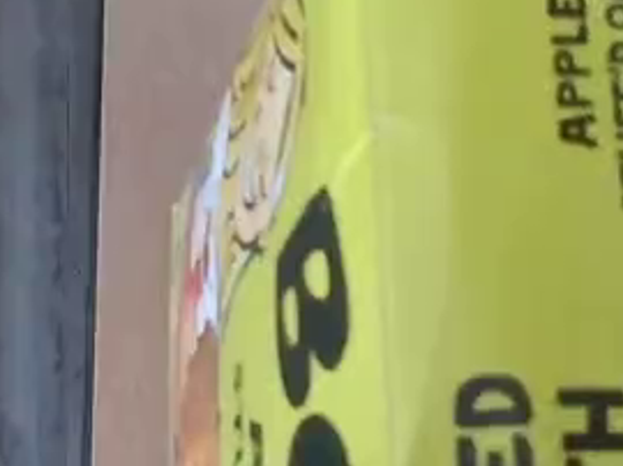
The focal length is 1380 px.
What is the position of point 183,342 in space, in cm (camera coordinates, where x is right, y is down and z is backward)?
(-2.2, 1.9, -24.2)

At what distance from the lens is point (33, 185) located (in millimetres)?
1025

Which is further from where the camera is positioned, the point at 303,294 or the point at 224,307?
the point at 224,307

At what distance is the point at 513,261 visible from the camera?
0.13m

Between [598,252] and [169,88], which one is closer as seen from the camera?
[598,252]

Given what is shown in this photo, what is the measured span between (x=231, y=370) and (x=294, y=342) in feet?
0.12

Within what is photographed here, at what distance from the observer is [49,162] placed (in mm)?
1033

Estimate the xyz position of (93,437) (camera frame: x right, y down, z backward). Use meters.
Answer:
(-0.043, 0.040, -0.271)

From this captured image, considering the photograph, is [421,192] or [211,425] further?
[211,425]

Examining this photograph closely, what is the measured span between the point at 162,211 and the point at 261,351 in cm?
12.3

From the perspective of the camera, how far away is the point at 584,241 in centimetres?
13.0

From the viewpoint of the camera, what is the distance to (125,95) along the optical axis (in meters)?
0.29

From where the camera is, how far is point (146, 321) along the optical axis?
27.8 cm

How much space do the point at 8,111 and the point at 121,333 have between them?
794 mm

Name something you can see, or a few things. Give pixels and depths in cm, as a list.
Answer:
- tan board [151, 118]: 29.1 cm

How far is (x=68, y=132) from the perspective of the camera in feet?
3.42

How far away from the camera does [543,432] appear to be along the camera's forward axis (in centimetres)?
12.5

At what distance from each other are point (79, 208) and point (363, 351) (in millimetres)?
913
